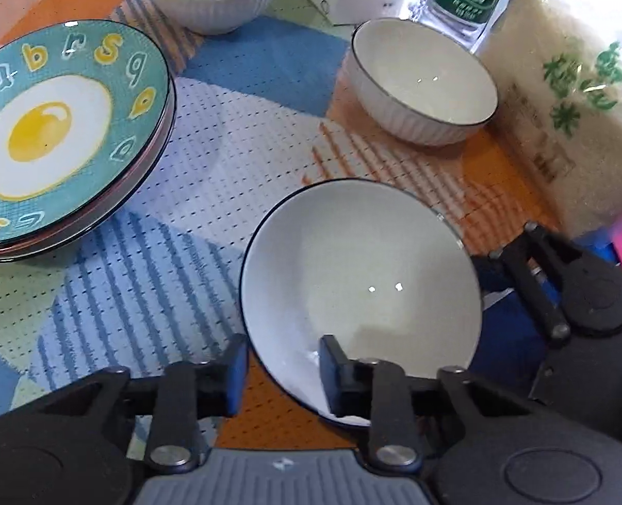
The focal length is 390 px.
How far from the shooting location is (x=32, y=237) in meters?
0.160

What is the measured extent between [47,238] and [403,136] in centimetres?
23.2

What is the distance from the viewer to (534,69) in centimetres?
22.9

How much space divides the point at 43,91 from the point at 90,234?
5.02 inches

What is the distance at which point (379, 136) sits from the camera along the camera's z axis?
28.7 centimetres

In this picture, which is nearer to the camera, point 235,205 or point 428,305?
point 428,305

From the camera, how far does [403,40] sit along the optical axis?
0.274 meters

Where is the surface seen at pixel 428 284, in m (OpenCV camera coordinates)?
(0.061, 0.016, 0.193)

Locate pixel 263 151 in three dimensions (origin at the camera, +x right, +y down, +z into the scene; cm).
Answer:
(-3.2, -7.1, 26.1)

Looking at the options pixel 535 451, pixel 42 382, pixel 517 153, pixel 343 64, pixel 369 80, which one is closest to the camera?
pixel 535 451

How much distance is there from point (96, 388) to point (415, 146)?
0.906 feet

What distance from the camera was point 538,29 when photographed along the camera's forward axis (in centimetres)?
21.5

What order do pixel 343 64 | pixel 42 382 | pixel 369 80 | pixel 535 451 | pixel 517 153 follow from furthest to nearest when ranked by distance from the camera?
pixel 343 64 → pixel 517 153 → pixel 369 80 → pixel 42 382 → pixel 535 451

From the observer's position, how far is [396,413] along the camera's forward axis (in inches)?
3.00

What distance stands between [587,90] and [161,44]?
0.346 m

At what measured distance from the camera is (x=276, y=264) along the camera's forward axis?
17.4 cm

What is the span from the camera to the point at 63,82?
0.226 metres

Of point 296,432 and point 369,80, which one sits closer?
point 296,432

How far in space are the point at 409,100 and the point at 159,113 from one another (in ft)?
0.621

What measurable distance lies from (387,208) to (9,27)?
44.7 centimetres

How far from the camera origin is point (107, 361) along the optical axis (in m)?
0.186

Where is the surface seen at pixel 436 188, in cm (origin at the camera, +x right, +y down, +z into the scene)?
(9.5, -4.8, 27.8)

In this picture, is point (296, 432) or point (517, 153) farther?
point (517, 153)
